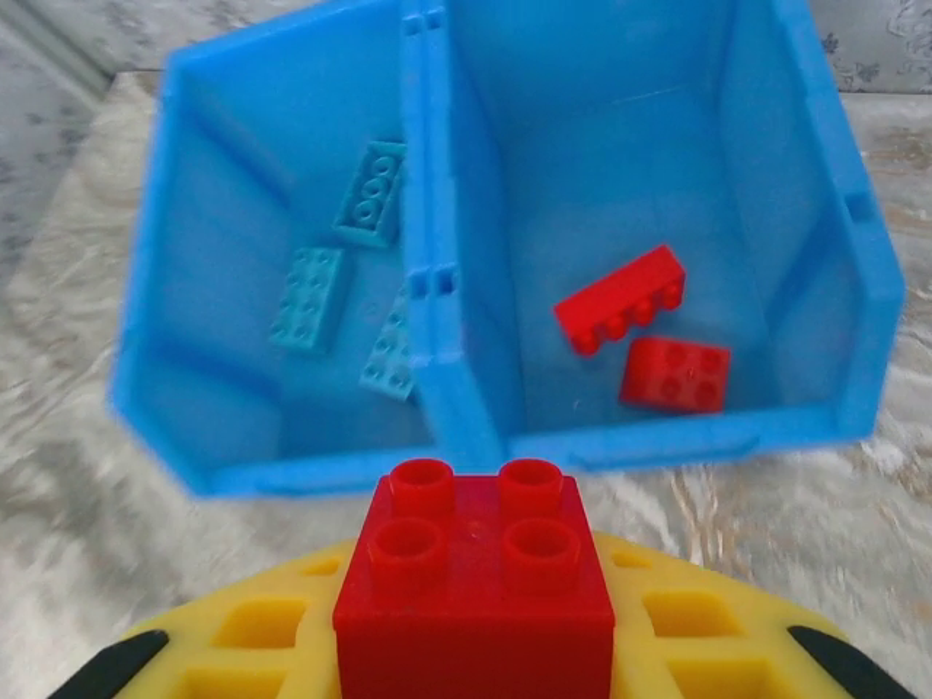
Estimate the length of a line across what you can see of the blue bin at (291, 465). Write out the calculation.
Real size ≈ 30.7 cm
Edge pixels: (134, 252), (889, 234)
Size in the image = √((889 − 134)² + (252 − 234)²) = 755 px
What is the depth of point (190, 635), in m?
0.06
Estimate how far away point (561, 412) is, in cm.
29.8
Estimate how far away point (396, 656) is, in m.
0.06
